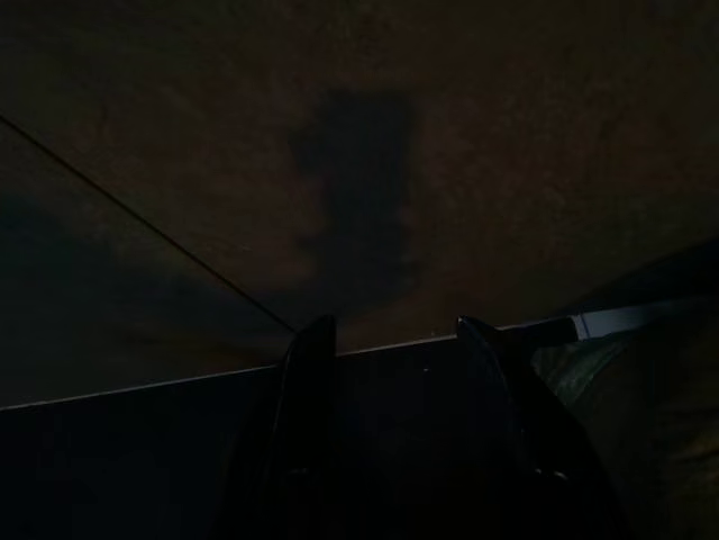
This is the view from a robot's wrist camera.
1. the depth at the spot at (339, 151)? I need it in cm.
24.6 centimeters
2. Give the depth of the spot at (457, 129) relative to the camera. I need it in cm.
24.0 centimeters
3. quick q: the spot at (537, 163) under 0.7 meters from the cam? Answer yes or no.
yes
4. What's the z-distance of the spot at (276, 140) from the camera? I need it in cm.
23.2 centimeters
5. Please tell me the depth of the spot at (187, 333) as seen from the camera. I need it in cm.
50.8 centimeters
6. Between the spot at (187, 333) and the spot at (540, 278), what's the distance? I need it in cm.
39.3 centimeters
